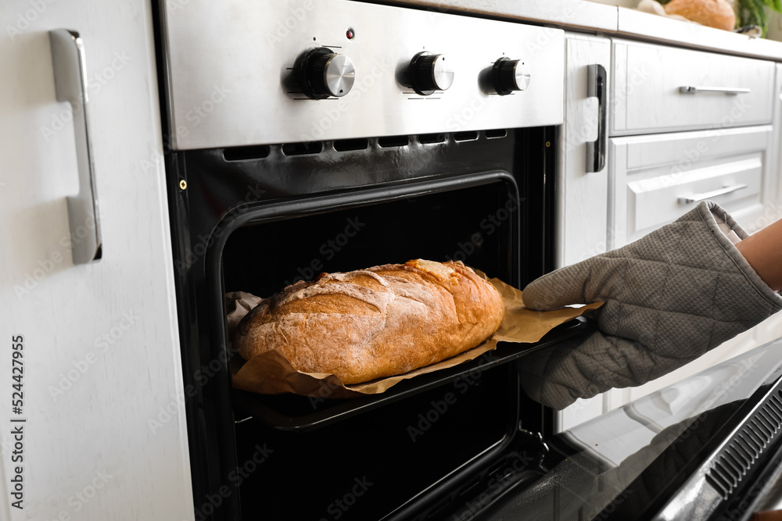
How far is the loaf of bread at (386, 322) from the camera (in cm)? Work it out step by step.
Endpoints: (234, 344), (504, 303)
Actual span ≈ 34.6 cm
Span in the image = √((504 - 234)² + (344 - 303)²) = 273 px
Focal length ≈ 630 px
Depth = focal length × actual span / span in the image = 630 × 34.6 / 273 = 79.8 cm
